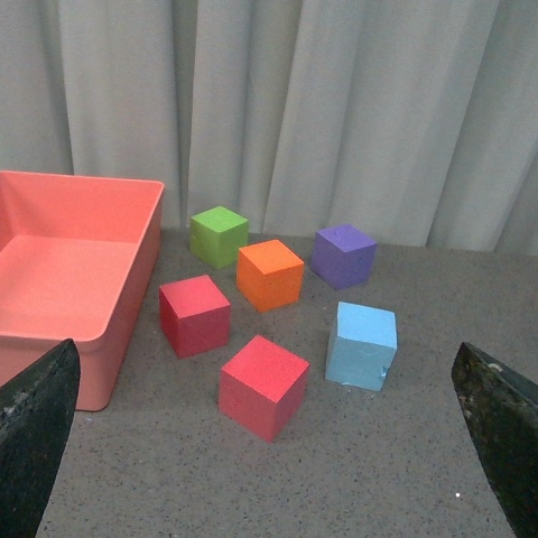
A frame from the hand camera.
**Question:** Is the block @ x=262, y=381 beyond where the jaws end up after a 30 cm advance along their pointing direction?
**Answer:** no

